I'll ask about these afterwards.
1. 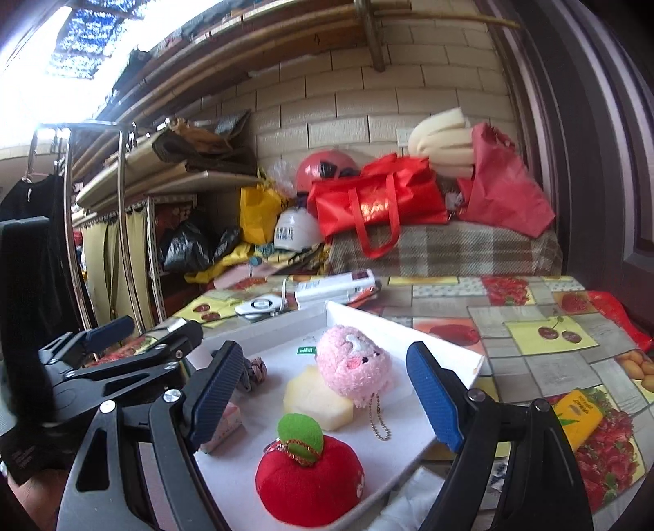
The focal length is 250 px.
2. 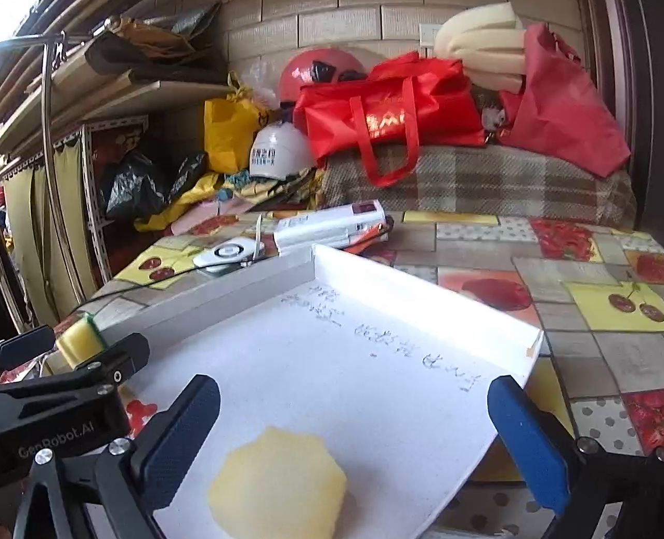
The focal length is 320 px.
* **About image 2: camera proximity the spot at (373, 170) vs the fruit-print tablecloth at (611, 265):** fruit-print tablecloth at (611, 265)
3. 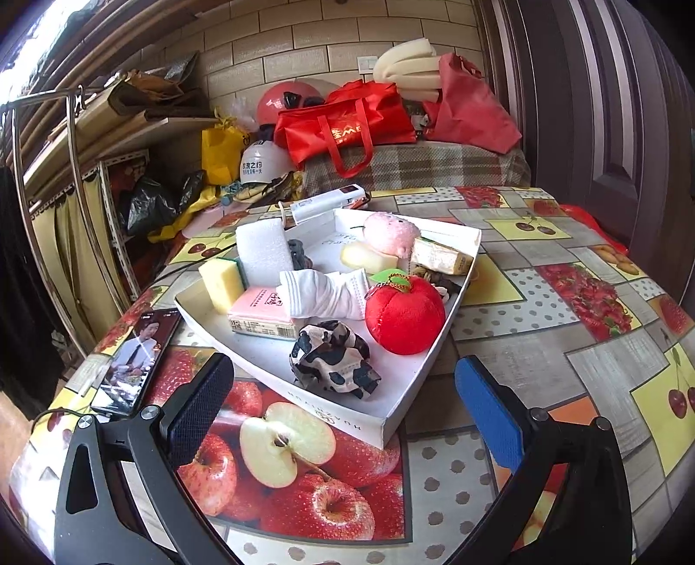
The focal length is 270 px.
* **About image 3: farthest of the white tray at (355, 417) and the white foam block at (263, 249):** white foam block
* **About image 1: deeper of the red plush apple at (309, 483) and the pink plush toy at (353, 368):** pink plush toy
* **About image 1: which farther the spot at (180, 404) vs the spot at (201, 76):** spot at (201, 76)
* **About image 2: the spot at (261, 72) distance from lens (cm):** 77.5
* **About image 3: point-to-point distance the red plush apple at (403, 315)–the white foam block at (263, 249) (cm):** 15.3
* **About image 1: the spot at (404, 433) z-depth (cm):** 17.5
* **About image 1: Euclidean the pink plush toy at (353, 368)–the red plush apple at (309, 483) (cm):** 9.9
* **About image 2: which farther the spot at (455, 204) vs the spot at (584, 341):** spot at (455, 204)
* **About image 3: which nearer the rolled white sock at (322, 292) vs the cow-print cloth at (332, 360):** cow-print cloth
